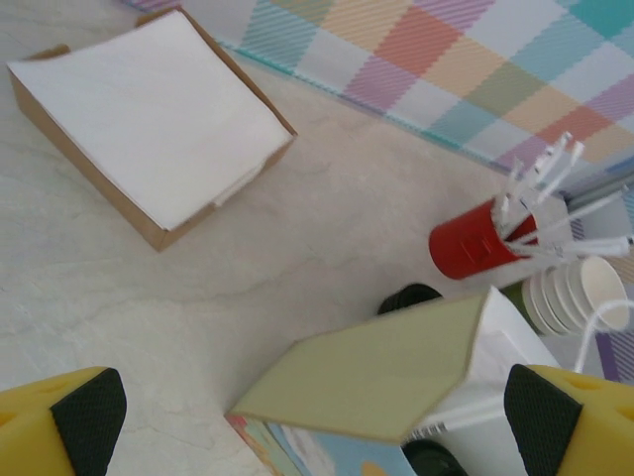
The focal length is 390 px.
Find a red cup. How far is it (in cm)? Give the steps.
Location: (468, 247)
Endpoints: (457, 217), (484, 270)
Size in the image = sqrt((484 - 457)**2 + (270 - 217)**2) = 59 px
Physical size ~ 8.2 cm
Depth = focal length * physical size / size in the image = 390 * 8.2 / 59 = 54.2 cm
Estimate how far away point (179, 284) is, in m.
0.405
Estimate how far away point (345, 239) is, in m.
0.522
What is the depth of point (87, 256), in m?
0.374
